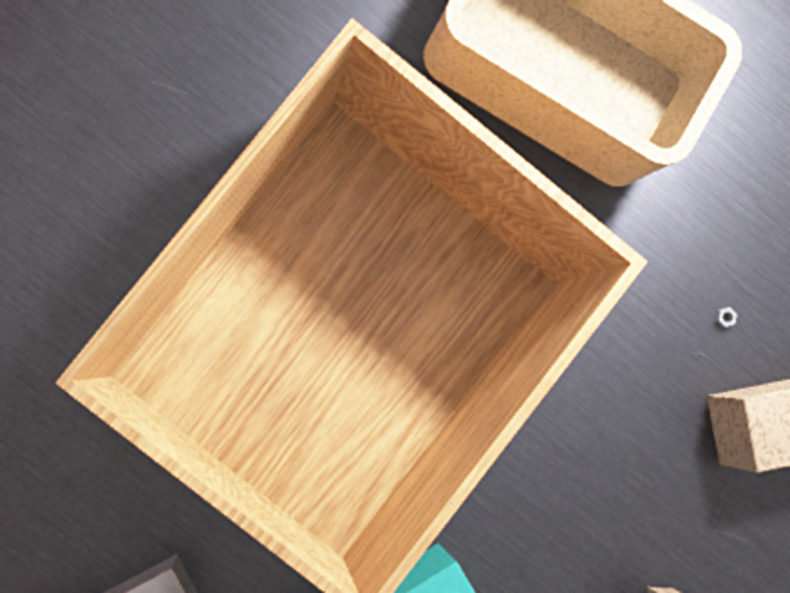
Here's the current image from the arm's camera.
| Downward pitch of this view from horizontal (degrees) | 80 |
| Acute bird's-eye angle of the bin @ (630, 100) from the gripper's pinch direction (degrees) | 27 |
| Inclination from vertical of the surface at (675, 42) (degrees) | 0 |
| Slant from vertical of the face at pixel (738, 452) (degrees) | 0 |
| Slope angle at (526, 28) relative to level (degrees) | 0 |
